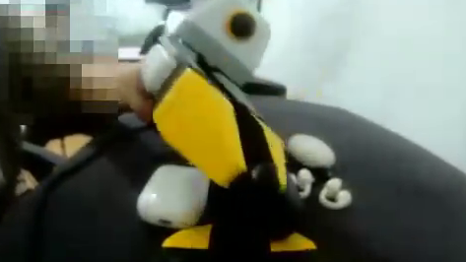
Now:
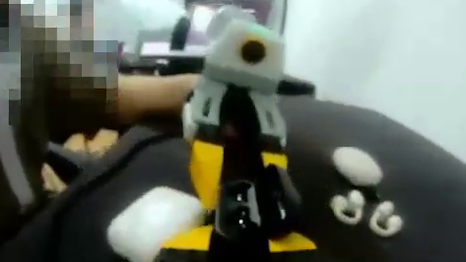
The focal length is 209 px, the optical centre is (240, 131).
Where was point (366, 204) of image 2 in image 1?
[315, 181]
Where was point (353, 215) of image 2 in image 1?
[302, 190]
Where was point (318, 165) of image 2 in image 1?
hidden
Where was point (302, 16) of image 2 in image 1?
[274, 20]
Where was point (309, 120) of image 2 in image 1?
[272, 117]
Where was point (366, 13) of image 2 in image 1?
[335, 17]
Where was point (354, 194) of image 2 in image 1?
[302, 171]
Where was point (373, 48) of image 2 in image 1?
[340, 50]
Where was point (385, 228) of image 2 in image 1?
[334, 201]
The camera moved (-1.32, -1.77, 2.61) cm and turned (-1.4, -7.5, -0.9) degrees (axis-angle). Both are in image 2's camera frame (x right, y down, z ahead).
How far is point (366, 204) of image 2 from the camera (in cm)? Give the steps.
Match in image 1: (315, 181)
Lens distortion: too large to triangulate
Depth by eye ≈ 15.9 cm
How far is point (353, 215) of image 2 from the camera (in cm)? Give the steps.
Match in image 1: (302, 190)
Lens distortion: too large to triangulate
Depth by eye ≈ 13.9 cm
